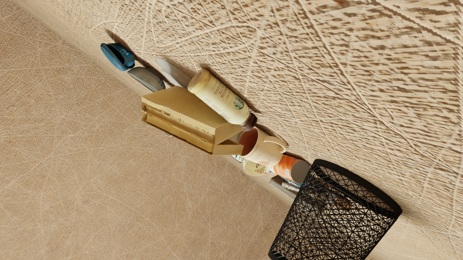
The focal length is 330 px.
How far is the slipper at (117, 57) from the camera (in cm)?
106.0
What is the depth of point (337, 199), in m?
1.044
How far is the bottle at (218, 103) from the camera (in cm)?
70.0
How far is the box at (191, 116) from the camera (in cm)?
82.4
